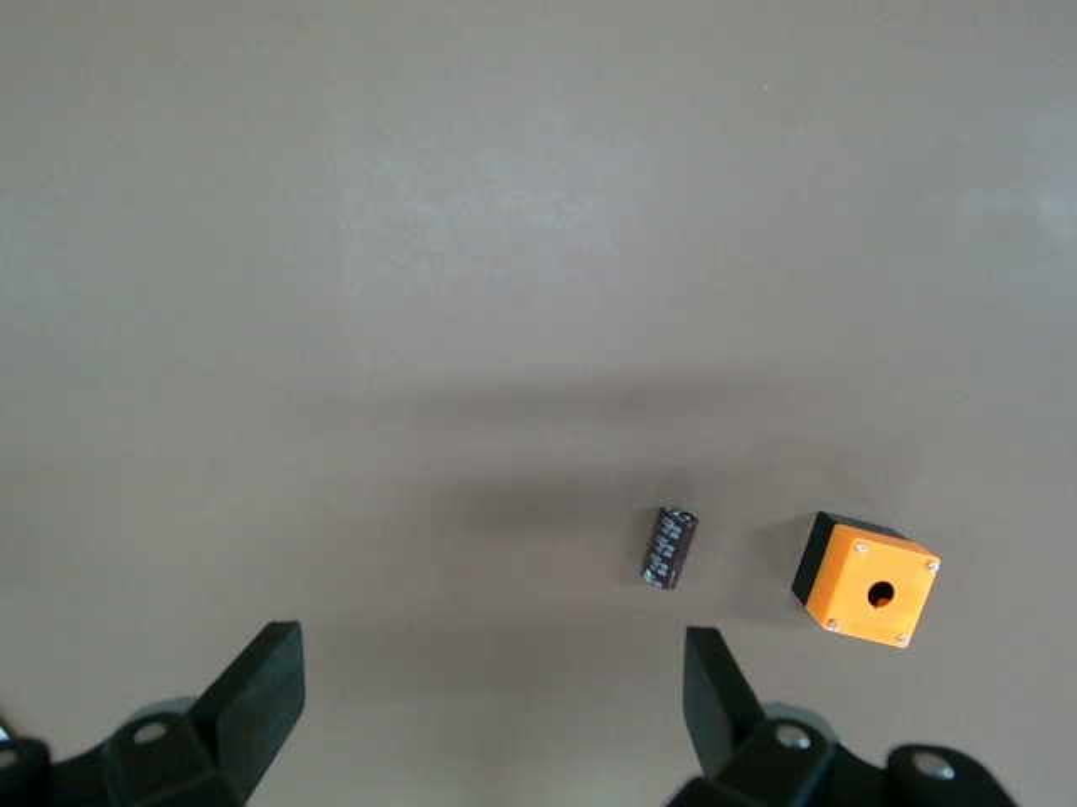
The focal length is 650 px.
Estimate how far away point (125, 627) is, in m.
0.554
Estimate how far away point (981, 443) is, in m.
0.539
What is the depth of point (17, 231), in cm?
49.4
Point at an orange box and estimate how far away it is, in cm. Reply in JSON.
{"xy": [867, 582], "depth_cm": 49.6}
